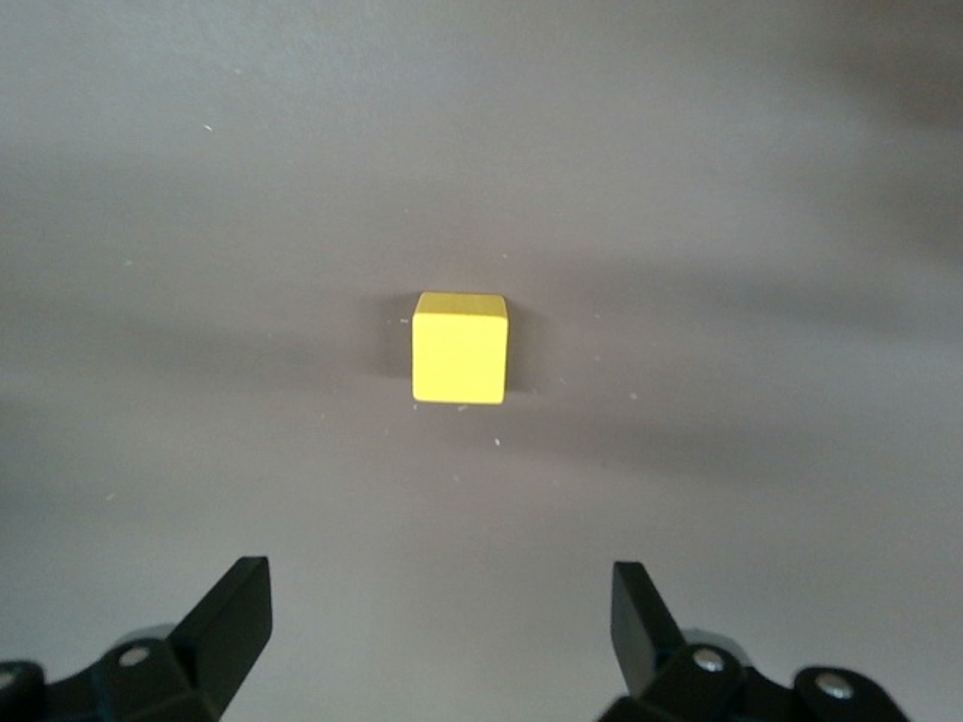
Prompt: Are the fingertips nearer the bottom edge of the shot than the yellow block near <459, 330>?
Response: yes

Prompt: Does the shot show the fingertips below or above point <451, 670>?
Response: above

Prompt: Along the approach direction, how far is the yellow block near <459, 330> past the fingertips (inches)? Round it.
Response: 6 in

